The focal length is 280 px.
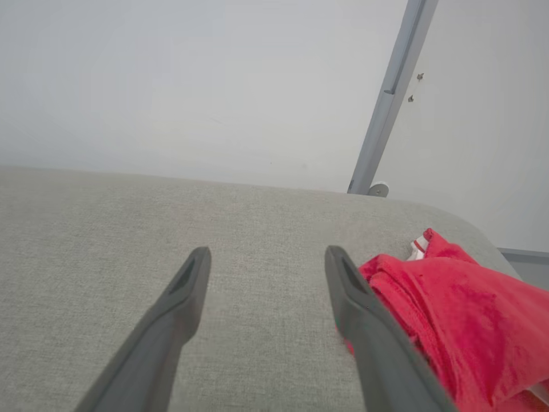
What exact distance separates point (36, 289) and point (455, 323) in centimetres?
32.1

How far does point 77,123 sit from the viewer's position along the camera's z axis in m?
0.497

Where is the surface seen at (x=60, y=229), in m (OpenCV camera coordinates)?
(-0.217, 0.024, 0.272)

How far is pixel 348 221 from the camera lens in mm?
353

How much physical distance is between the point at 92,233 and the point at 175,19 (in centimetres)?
34.1

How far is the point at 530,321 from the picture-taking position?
0.624 feet

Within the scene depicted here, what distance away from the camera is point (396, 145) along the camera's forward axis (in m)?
0.629

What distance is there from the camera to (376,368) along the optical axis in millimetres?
65

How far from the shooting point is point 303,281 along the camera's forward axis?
0.858 feet

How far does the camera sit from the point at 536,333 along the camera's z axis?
18.0 cm

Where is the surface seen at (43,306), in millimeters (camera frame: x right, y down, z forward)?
(-179, 78, 204)

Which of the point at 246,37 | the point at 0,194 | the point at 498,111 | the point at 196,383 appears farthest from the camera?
the point at 498,111

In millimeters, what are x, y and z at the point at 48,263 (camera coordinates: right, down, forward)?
(-201, 51, 236)

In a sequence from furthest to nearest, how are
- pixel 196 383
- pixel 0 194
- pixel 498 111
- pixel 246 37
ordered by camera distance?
pixel 498 111
pixel 246 37
pixel 0 194
pixel 196 383

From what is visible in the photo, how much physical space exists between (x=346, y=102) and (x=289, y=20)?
6.55 inches

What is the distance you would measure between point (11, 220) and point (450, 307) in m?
0.415

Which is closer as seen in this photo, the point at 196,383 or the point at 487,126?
the point at 196,383

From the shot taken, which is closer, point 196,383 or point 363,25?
point 196,383

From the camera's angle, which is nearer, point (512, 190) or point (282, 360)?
point (282, 360)

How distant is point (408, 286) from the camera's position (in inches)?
8.43

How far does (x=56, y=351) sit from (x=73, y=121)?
0.461 meters

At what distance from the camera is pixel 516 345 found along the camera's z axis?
18.0 centimetres

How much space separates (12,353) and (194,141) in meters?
0.423
